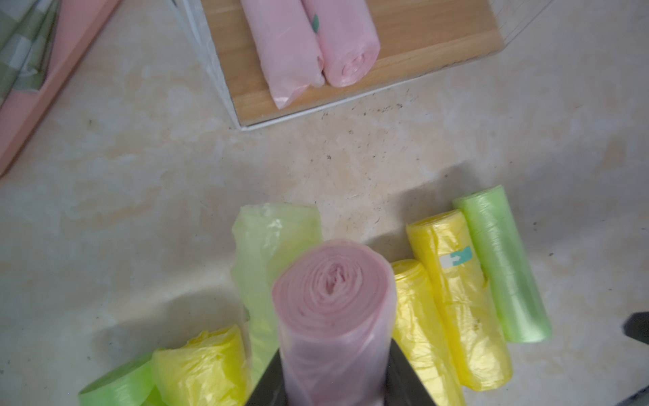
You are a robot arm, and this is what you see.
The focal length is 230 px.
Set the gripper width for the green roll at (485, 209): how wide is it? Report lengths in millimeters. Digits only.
38
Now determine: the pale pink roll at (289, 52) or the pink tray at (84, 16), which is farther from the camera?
pink tray
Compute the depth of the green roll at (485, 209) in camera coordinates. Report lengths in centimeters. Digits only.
19.1
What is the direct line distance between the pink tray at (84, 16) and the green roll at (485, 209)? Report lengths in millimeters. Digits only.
375
